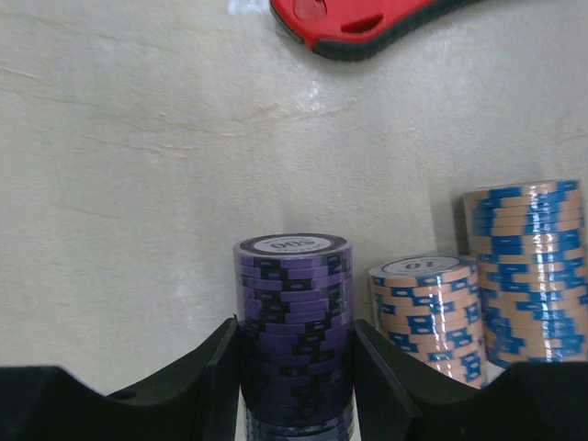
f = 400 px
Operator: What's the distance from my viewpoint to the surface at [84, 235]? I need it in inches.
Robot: 7.1 in.
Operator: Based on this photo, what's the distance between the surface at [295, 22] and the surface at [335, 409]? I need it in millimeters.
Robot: 133 mm.
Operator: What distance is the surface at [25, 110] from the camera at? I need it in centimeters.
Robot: 17.8 cm.
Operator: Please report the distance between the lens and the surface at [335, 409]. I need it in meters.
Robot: 0.117 m.
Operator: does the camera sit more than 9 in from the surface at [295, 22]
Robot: No.
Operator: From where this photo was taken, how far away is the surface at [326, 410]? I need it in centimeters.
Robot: 11.6 cm.
